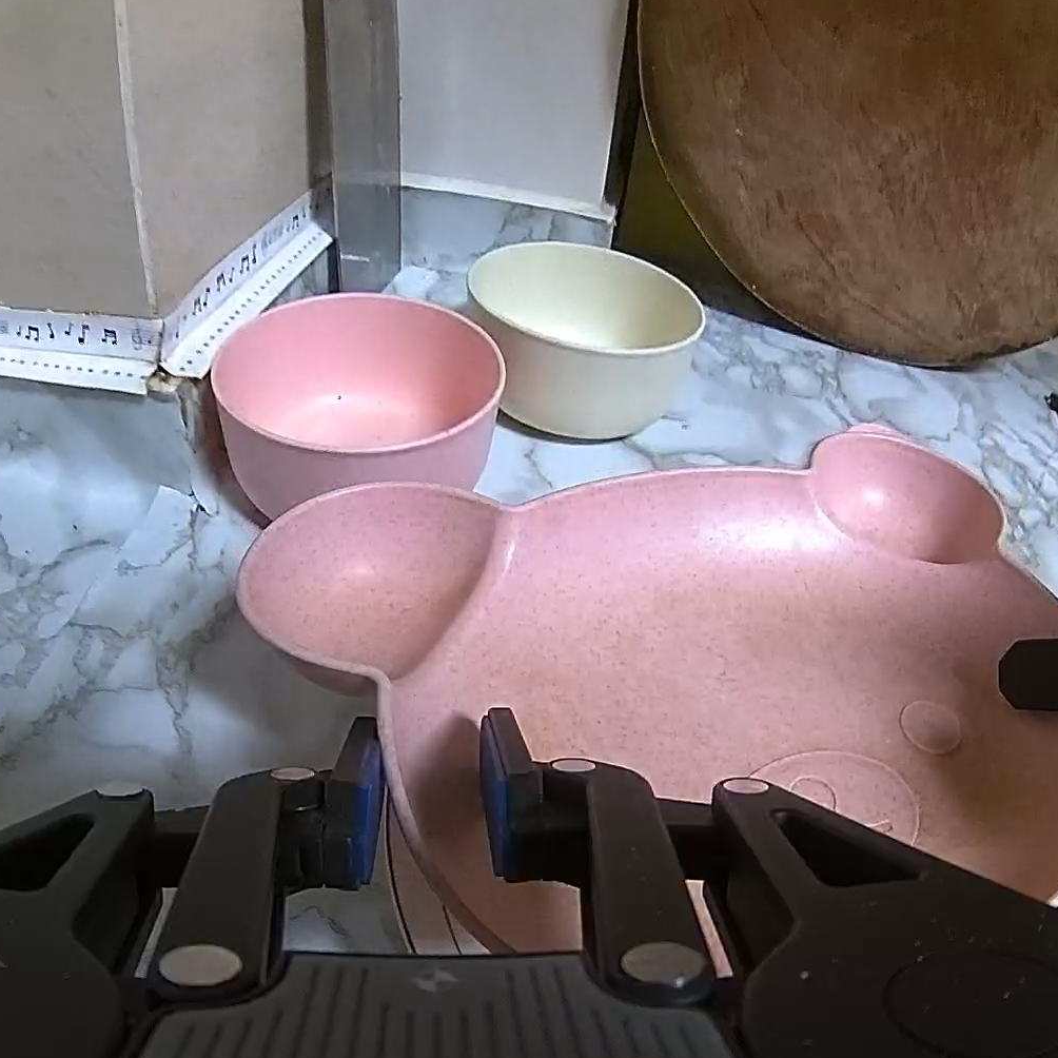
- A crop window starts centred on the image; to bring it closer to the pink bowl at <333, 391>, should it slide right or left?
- left
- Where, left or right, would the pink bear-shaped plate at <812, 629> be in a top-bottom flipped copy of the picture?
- right
